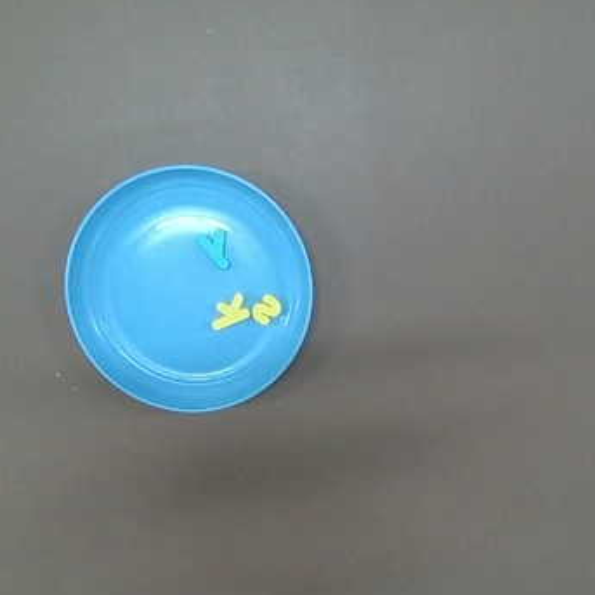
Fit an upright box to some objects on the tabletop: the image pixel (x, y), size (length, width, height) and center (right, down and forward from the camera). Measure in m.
blue plate: [189, 288], [0.194, 0.192, 0.017], [-0.087, -0.004, 0.557] m

